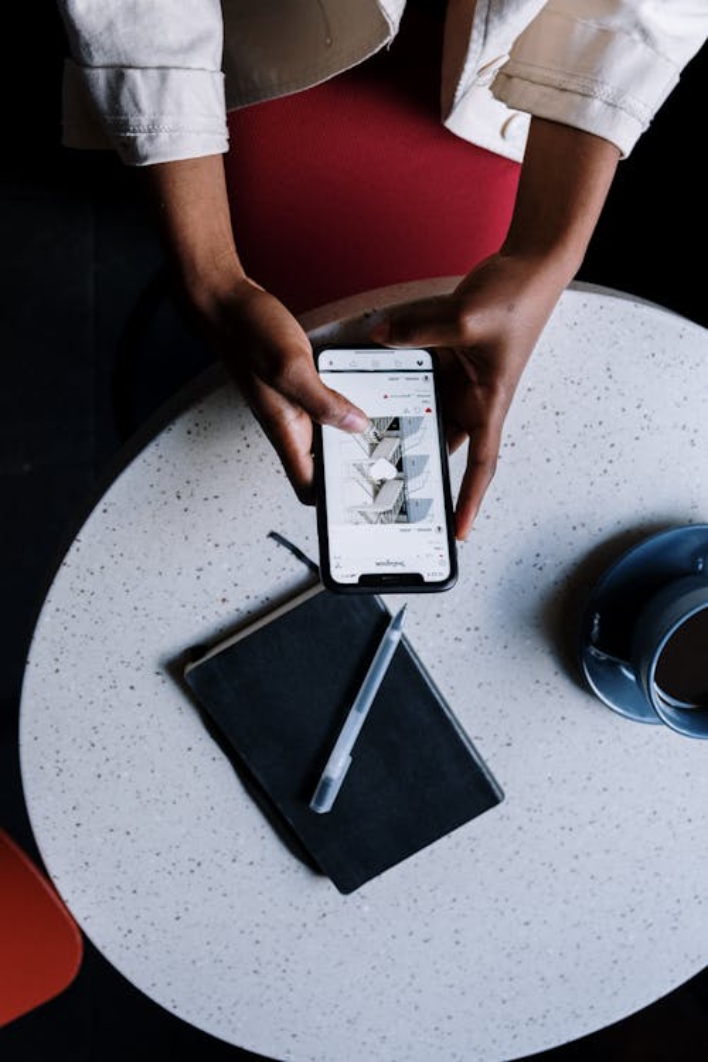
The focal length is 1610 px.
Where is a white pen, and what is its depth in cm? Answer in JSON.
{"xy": [356, 718], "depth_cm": 106.1}
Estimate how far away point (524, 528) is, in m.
1.07
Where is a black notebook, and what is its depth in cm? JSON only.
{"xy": [306, 718], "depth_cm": 106.4}
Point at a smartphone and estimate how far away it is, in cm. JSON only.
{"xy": [385, 475], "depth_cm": 99.9}
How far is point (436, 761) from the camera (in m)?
1.08
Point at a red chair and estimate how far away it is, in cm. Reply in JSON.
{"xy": [364, 180], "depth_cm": 120.1}
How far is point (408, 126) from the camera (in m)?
1.20
